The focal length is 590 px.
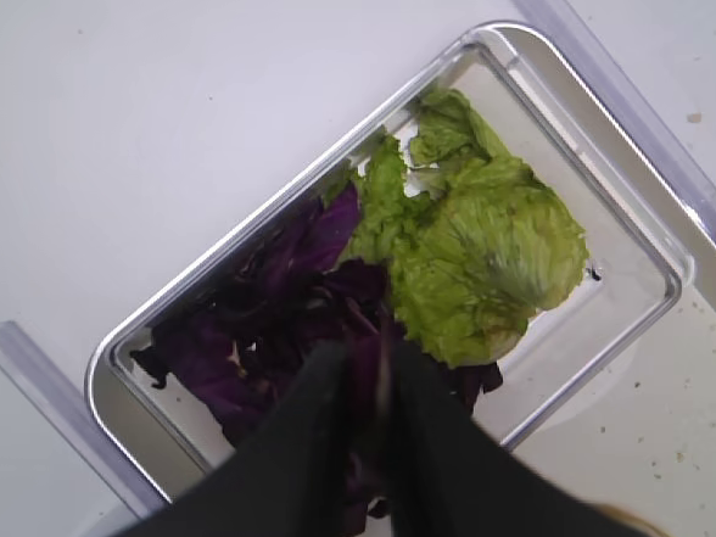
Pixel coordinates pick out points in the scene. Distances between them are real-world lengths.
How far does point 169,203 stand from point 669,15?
25.2cm

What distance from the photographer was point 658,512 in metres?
0.290

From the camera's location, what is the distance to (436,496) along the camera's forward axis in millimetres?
67

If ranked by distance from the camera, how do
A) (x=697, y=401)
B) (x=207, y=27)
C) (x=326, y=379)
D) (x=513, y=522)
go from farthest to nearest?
(x=697, y=401)
(x=207, y=27)
(x=326, y=379)
(x=513, y=522)

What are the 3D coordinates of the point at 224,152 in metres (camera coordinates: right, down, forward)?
(-0.061, -0.053, 0.271)

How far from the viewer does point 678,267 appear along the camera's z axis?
0.779ft

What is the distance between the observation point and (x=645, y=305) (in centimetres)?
28.3

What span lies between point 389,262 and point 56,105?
163mm

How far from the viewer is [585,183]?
23.8cm

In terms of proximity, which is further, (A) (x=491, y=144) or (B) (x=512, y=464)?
(A) (x=491, y=144)

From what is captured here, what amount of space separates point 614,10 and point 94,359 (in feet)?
0.925

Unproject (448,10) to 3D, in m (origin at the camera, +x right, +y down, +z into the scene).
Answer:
(0.042, -0.120, 0.276)

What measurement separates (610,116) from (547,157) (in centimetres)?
4.0

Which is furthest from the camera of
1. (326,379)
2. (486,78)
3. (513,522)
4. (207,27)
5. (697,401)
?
(697,401)

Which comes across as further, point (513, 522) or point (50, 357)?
point (50, 357)

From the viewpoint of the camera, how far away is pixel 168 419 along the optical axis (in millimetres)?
273

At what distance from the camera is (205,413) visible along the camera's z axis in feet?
0.900

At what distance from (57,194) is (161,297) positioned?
0.076m

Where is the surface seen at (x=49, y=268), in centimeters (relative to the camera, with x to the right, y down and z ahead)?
(-13.7, 0.0, 26.9)

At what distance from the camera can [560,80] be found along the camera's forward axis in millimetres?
261

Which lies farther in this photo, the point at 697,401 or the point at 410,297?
the point at 697,401

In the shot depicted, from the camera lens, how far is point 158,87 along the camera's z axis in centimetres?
26.8

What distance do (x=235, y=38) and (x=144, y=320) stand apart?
132 mm
